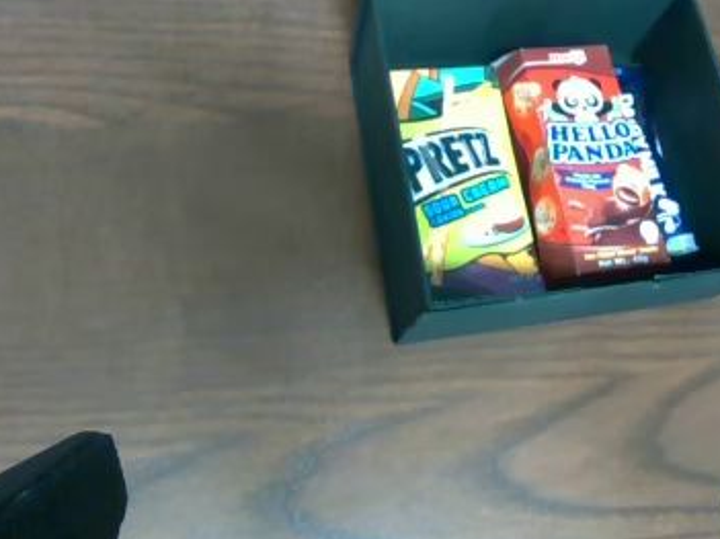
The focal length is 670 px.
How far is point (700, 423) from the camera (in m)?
0.388
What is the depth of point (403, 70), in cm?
39.7
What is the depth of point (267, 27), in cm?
42.2
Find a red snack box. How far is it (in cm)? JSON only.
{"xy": [587, 164], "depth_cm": 37.3}
